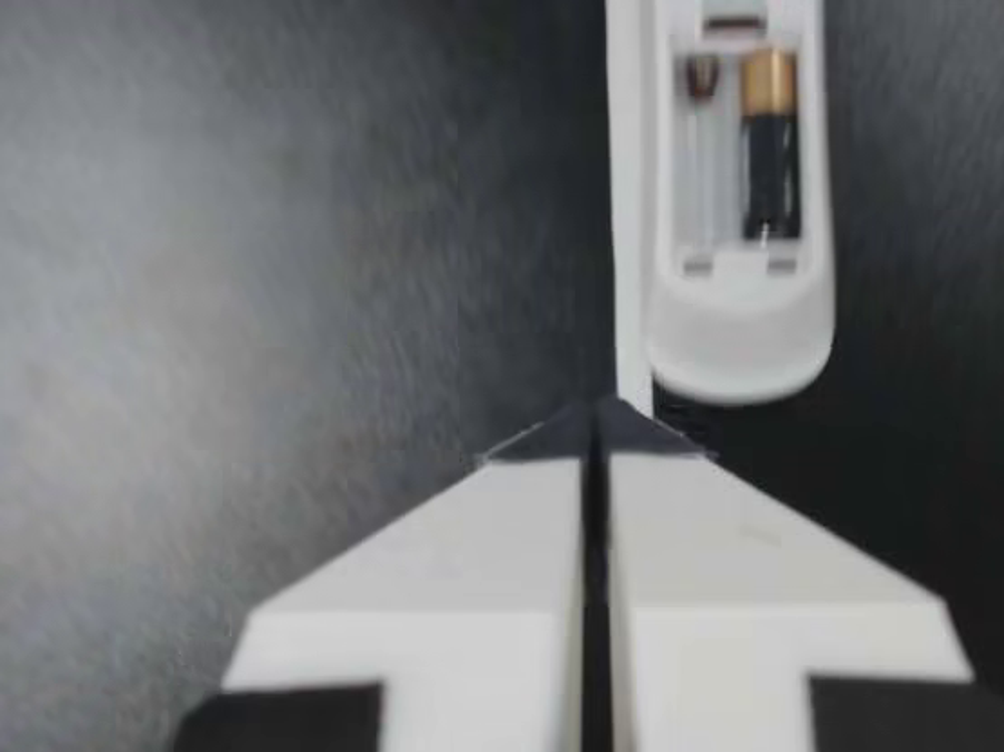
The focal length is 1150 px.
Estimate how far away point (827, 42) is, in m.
0.301
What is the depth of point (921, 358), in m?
0.291
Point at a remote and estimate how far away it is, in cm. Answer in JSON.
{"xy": [733, 346], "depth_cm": 27.8}
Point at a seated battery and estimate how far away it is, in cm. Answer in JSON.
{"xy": [769, 147], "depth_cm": 27.6}
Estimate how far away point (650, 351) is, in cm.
28.8
